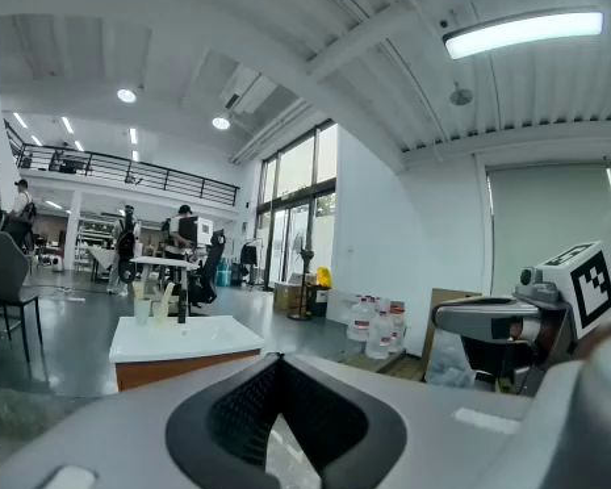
**Question:** Measure the point at (130, 129) to the cabinet at (178, 354), straight line. Tell me briefly.
**Answer:** Approximately 6.82 m.

**Question:** Are the camera and the cabinet at (178, 354) less than 0.35 m apart?
**Answer:** No

**Question:** From the camera, how far is the point at (281, 270)? Tell me briefly.
**Answer:** 4.85 m from the camera.

**Question:** Is the point at (100, 314) set back farther from the camera than the point at (392, 289)?
**Answer:** No

